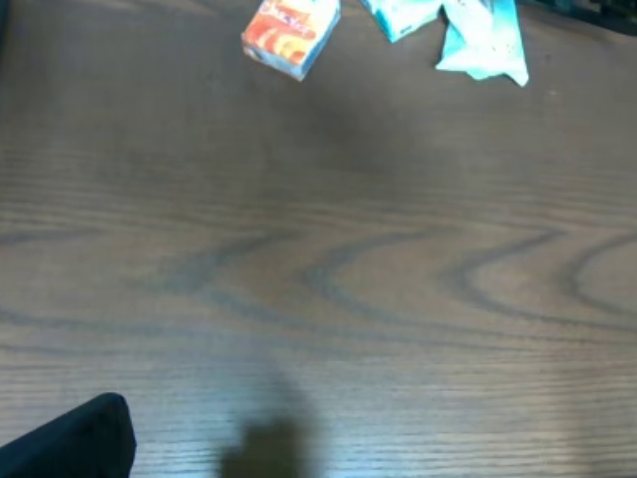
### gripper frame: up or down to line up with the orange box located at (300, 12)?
Go up.

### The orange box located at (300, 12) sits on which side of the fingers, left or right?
Left, no doubt.

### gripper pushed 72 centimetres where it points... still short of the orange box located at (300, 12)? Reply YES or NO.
NO

